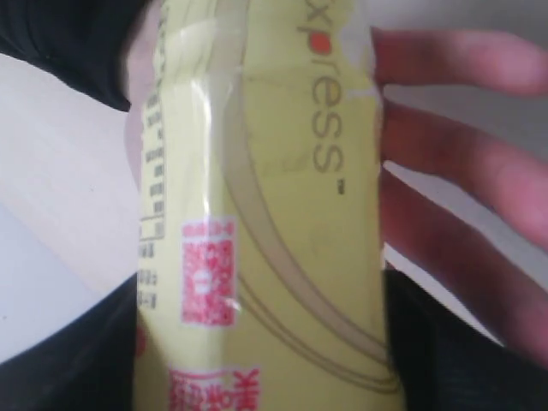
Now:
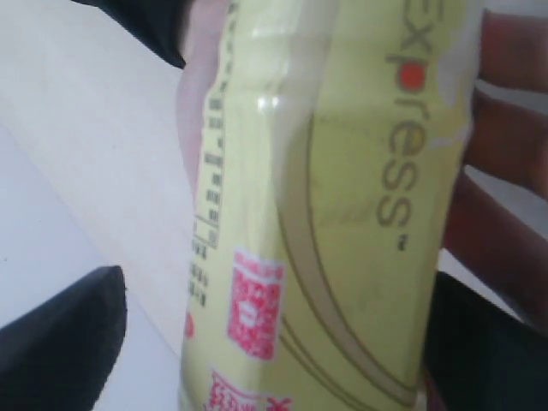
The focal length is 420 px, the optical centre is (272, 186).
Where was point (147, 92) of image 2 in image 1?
[109, 132]
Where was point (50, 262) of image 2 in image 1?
[47, 311]
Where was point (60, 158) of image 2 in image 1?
[40, 209]
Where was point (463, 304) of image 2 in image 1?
on the gripper
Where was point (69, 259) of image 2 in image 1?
[65, 305]
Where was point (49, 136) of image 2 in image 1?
[26, 190]
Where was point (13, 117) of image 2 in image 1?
out of view
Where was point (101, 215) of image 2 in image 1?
[88, 257]
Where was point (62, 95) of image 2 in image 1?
[31, 148]
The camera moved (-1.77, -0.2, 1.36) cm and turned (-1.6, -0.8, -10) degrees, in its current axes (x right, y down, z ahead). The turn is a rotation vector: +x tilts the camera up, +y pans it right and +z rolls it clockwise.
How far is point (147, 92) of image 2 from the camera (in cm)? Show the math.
Match in image 1: (109, 132)
Lens distortion: small
Corrected for the turn = (109, 132) rotated by (1.6, 0.8, 10) degrees = (128, 93)
Disparity in x = 128 - 147 = -19 px
Pixels from centre = 128 - 272 = -144 px
Depth = (focal length * move right - pixels from centre * move ahead) / disparity = (420 * (-1.77) - (-144) * 1.36) / (-19) = (-743.4 - (-195.84)) / (-19) = -547.56 / (-19) = 28.8 cm
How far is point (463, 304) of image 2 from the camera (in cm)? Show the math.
Match in image 1: it moves with the camera, so can't triangulate
Depth by eye ~ 9.4 cm
